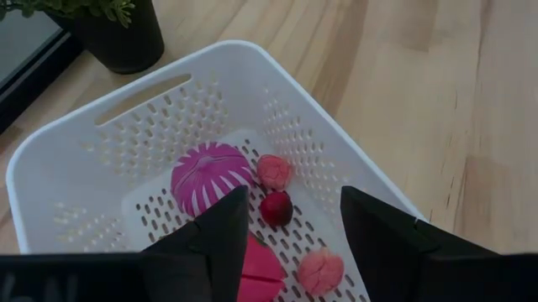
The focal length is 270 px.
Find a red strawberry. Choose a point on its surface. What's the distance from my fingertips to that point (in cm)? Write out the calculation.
Where the fingertips would meet: at (296, 201), depth ≈ 11.0 cm
Red strawberry: at (277, 206), depth ≈ 18.2 cm
Forward = object depth - fingertip depth = 18.2 - 11.0 = 7.2 cm
Right of the fingertips ≈ -0.5 cm
Down from the fingertips ≈ 1.6 cm
Straight-line distance = √(forward² + right² + down²) = √(7.2² + (-0.5)² + 1.6²) = 7.4 cm
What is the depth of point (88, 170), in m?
0.170
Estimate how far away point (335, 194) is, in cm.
16.7
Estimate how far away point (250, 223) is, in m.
0.196
